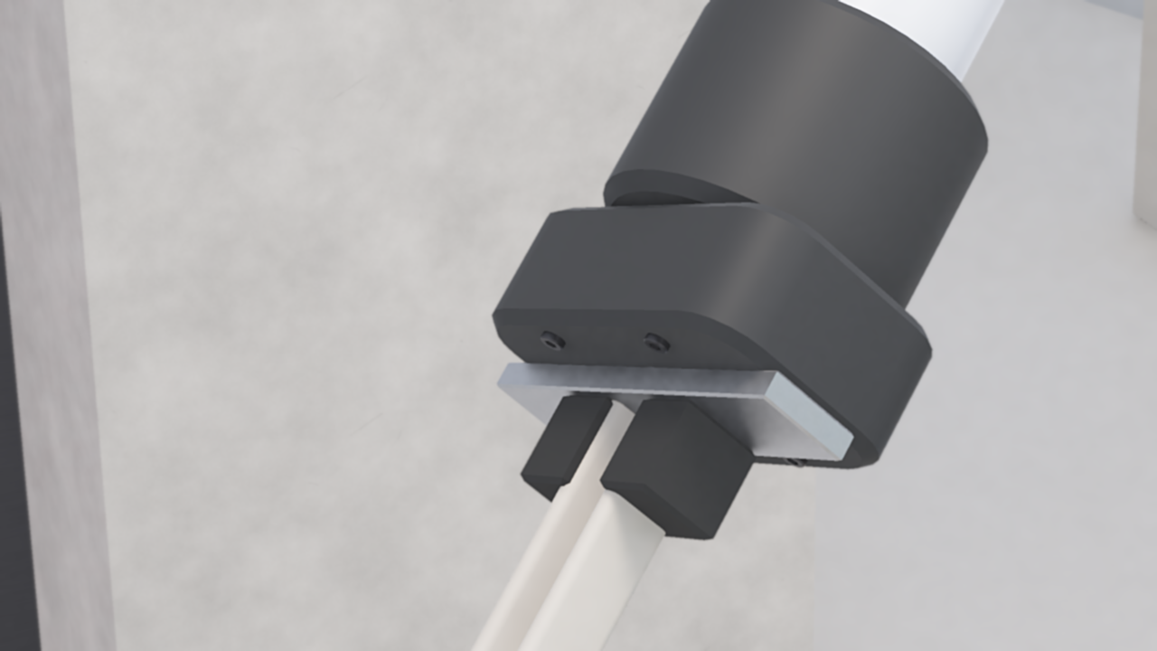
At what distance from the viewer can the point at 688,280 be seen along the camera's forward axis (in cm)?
66.6

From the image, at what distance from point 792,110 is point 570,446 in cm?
7.7

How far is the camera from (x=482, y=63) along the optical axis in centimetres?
206.5

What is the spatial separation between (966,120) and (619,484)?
0.099m

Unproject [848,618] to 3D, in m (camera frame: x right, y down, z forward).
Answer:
(0.221, 0.240, 2.970)

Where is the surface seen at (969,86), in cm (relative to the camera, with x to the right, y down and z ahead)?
(43.1, -26.4, 400.7)

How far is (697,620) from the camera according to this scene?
2287 mm

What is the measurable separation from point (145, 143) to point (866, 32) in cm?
134.3

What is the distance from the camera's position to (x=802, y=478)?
227.6 cm

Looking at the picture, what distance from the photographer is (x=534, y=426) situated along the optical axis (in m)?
2.178

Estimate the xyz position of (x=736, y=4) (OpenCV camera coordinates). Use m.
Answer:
(0.031, -0.062, 0.703)

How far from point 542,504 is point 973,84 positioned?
1902 mm

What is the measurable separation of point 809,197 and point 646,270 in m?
0.033

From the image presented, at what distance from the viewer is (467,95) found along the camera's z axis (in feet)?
6.791

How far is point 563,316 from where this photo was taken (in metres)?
0.692

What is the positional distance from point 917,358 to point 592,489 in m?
0.067

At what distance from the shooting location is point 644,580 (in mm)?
2258

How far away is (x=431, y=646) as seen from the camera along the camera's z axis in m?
2.212
